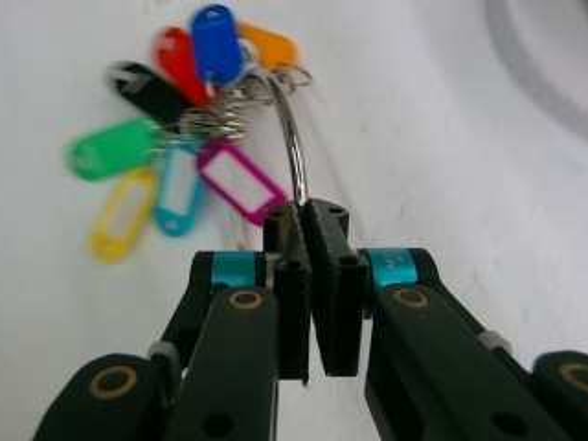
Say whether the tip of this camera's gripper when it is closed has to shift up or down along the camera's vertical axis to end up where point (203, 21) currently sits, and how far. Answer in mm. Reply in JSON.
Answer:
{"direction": "up", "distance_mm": 96}

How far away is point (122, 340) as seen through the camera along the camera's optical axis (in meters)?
0.18

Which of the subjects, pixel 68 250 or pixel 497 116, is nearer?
pixel 68 250

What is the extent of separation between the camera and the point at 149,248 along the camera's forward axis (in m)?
0.19

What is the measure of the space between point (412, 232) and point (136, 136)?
0.465 ft

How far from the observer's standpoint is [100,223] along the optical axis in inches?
7.42

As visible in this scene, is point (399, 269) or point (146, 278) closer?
point (399, 269)

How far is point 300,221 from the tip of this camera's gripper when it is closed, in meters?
0.009

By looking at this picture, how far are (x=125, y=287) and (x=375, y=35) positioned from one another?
0.590ft

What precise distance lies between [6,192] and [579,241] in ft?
0.91

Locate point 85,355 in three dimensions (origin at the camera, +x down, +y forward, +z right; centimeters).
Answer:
(6.3, 17.7, -9.7)

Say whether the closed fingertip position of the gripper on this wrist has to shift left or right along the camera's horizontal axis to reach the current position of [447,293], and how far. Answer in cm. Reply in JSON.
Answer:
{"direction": "right", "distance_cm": 3.1}

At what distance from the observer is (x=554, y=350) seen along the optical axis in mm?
185

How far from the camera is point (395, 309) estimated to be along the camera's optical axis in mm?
69

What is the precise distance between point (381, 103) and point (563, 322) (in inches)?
5.11

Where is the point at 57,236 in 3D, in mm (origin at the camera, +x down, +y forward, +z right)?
(8, 187, -116)

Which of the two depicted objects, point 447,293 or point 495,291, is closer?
point 447,293

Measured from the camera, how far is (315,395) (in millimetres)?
176

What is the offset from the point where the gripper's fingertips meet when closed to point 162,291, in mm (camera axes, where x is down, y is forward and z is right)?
(27, 71, -61)

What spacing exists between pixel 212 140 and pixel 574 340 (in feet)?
0.61

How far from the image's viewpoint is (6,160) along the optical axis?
0.19 metres

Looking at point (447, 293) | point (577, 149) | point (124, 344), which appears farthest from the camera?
point (577, 149)

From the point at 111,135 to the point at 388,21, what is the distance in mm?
156

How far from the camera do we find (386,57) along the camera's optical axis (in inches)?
8.27

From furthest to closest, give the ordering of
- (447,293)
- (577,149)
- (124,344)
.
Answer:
(577,149)
(124,344)
(447,293)

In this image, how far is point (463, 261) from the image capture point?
0.627ft

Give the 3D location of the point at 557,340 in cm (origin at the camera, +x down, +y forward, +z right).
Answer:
(5.3, 18.5, 11.5)
